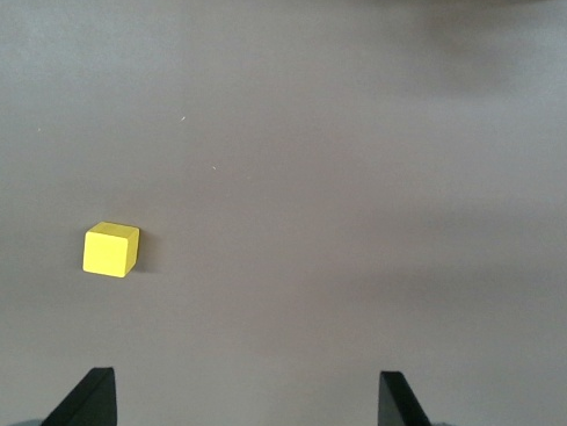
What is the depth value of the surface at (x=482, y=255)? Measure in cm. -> 58.5
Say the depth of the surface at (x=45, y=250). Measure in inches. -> 22.4
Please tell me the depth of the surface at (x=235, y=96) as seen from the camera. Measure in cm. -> 53.2
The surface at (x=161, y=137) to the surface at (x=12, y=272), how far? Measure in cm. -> 26.7
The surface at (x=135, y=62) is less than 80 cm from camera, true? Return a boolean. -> True
